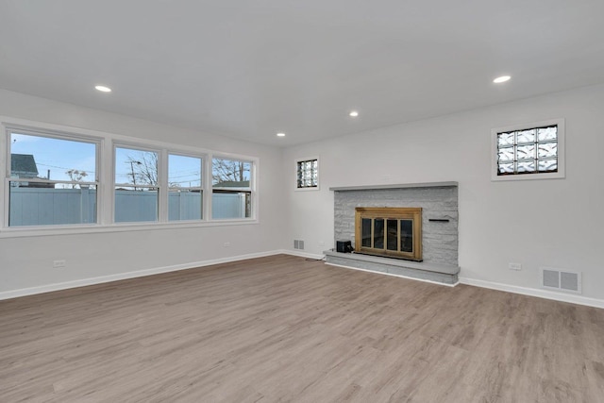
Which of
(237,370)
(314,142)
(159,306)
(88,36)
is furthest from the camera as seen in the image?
(314,142)

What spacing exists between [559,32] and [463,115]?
215 cm

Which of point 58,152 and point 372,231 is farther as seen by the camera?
point 372,231

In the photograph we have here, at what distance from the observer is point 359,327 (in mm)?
2928

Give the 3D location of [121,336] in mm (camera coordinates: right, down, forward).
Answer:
(-1729, 1291, 2717)

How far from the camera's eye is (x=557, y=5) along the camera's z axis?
2.15 meters

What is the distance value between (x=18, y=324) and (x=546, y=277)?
6.38m

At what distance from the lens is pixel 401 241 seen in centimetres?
529

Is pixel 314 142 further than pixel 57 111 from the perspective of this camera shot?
Yes

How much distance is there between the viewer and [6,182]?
3867mm

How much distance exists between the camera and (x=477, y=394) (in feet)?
6.25

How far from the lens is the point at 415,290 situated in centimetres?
418

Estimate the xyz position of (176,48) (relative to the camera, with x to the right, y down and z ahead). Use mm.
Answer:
(-1220, -1491, 2770)

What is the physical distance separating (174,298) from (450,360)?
3288 millimetres

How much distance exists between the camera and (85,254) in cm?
439

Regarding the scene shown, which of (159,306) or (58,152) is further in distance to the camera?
(58,152)

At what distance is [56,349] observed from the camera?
247cm

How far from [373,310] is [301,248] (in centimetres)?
376

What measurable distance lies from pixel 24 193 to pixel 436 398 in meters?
5.48

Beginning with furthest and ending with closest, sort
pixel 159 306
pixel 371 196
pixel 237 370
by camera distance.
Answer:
1. pixel 371 196
2. pixel 159 306
3. pixel 237 370

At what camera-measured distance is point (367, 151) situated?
584 cm

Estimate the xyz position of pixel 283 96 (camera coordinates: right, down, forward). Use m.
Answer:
(-0.26, -1.47, 3.98)

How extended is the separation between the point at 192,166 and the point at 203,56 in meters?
3.29
